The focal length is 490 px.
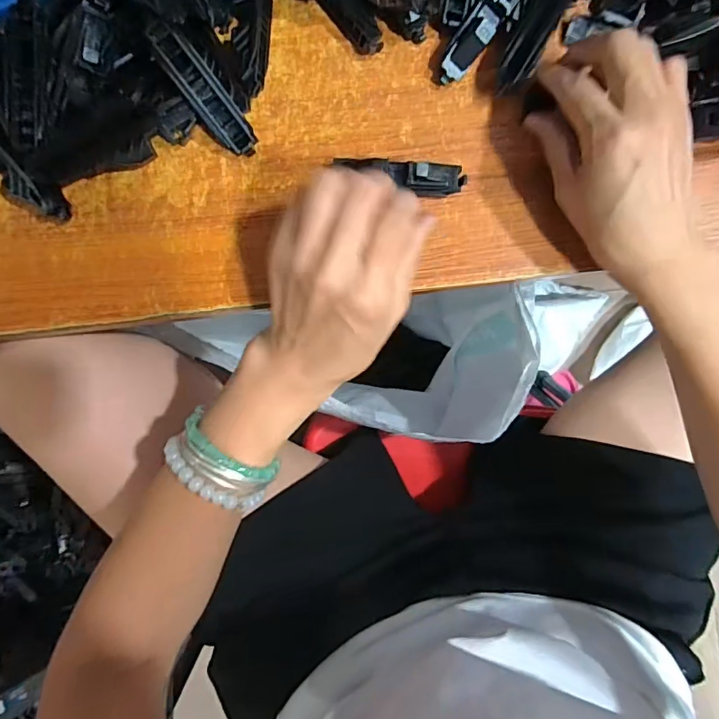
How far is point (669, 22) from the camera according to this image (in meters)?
0.262

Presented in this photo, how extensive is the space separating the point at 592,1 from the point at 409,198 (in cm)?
18.3

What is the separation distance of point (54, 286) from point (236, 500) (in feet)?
0.536

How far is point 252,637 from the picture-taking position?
53.4cm

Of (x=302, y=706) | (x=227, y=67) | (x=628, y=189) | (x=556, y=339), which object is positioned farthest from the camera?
(x=556, y=339)

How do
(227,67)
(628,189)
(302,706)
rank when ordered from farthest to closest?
1. (302,706)
2. (227,67)
3. (628,189)

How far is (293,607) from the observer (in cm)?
55.7

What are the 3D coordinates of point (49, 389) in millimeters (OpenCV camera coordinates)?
(-195, 17, 320)

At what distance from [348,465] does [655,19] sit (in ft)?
1.618

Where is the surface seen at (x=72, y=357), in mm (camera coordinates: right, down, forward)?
(-182, -3, 321)

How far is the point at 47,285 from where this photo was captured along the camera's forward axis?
0.290 m

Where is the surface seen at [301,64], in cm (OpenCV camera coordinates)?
(-3.5, -18.0, 28.3)

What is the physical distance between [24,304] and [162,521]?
0.485ft

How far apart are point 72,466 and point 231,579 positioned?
26.2cm

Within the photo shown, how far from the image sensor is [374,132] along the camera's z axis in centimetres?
28.6

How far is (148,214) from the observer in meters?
0.286

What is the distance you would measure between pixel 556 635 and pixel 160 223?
34.0cm

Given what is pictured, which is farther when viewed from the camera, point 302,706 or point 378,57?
point 302,706

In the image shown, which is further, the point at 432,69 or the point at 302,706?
the point at 302,706

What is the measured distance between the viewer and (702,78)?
0.265 m

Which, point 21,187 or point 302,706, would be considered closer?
point 21,187

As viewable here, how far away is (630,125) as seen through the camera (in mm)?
216

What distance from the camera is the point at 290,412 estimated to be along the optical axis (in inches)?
10.72
